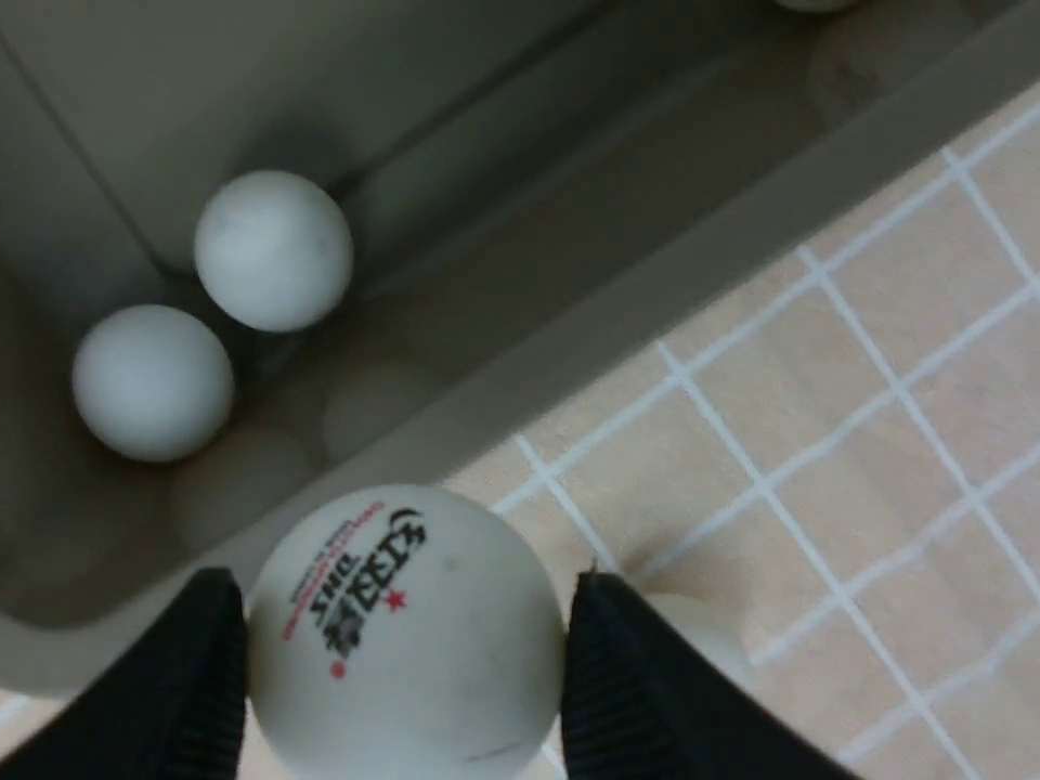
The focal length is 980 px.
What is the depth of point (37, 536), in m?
0.212
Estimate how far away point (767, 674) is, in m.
0.284
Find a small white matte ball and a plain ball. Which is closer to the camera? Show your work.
Small white matte ball: at (404, 640), depth ≈ 10.2 cm
Plain ball: at (152, 380), depth ≈ 23.9 cm
Comparison: 10.2 < 23.9
Closer to the camera: small white matte ball
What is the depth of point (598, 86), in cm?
26.8
